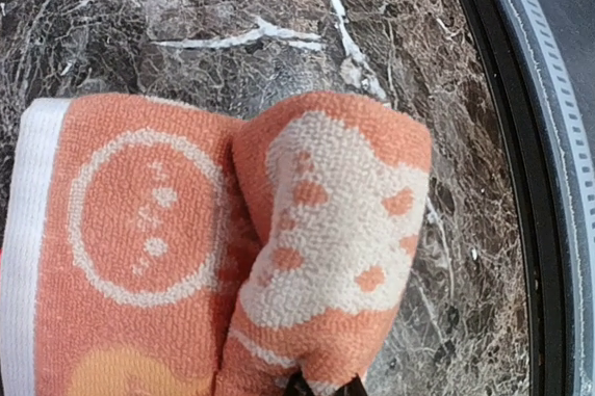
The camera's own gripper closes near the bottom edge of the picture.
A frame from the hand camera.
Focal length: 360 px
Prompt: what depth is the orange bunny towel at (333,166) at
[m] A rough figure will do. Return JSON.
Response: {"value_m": 0.08}

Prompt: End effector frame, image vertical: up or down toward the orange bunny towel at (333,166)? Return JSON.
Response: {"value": "up"}

